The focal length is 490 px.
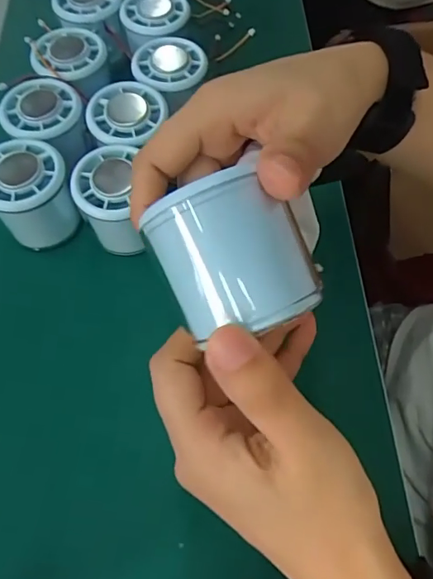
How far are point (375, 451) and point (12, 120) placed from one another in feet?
1.06

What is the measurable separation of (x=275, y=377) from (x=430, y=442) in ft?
0.87

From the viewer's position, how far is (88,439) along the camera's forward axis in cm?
31.5

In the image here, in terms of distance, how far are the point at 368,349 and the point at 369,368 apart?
0.01m

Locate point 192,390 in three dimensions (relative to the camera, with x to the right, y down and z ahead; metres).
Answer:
(-0.010, 0.040, 0.196)

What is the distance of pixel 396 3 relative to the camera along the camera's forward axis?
0.70 meters

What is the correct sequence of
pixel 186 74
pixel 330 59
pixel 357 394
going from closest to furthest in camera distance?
pixel 330 59
pixel 357 394
pixel 186 74

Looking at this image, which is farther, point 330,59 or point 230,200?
point 330,59

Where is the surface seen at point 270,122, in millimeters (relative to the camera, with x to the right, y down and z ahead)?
(23, -70, 202)

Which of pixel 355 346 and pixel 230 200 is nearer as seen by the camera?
pixel 230 200

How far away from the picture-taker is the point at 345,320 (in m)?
0.34

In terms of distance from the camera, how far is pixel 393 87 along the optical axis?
236 mm

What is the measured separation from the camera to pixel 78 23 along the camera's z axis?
394 millimetres

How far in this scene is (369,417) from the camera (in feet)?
0.98

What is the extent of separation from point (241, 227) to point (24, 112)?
24.2cm

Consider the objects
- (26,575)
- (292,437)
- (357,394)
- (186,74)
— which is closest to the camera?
(292,437)

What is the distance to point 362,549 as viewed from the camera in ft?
0.60

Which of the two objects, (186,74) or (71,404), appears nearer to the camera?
(71,404)

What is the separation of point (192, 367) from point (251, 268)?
2.06 inches

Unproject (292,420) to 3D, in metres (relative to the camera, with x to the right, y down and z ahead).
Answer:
(0.026, 0.044, 0.166)

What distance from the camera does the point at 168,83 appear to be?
0.36 metres

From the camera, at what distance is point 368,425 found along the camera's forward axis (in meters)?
0.29

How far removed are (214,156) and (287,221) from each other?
6.2cm
